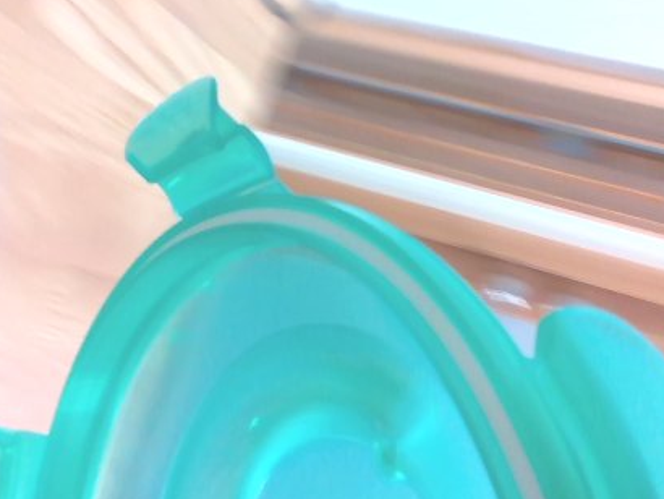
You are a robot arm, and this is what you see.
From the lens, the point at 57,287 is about 0.548 m away.
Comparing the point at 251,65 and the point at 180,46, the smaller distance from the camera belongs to the point at 180,46.
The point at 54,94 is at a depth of 0.496 m.
